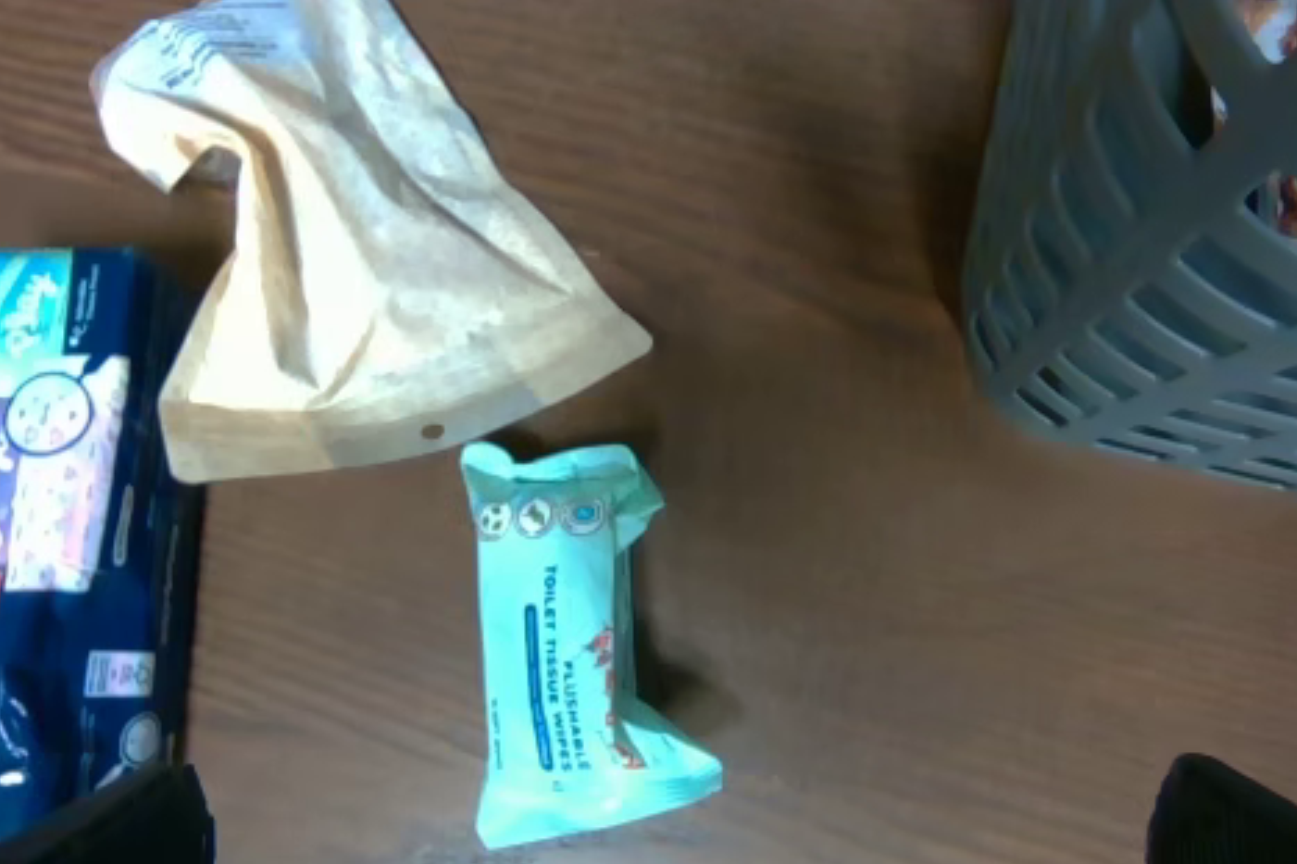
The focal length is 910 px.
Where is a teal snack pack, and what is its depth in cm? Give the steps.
Pixel: (595, 765)
Opposite edges: (584, 451), (601, 826)
Size in the image = sqrt((601 - 584)**2 + (826 - 451)**2) = 375 px
Physical size ~ 11.5 cm
Distance = focal length * physical size / size in the image = 910 * 11.5 / 375 = 27.9 cm
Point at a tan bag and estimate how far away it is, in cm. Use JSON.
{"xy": [409, 318], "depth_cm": 30.3}
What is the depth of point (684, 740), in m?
0.27
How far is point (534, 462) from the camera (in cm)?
29.5
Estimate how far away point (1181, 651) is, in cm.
30.1
